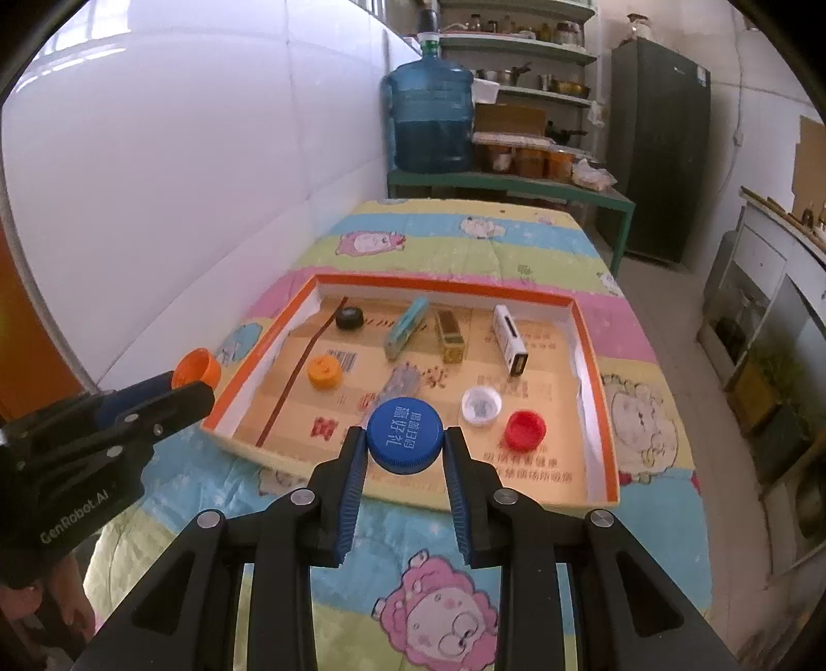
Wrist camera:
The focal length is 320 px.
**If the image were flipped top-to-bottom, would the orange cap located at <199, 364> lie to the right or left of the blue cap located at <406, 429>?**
Left

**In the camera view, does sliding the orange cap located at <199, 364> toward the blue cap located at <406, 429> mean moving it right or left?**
Right

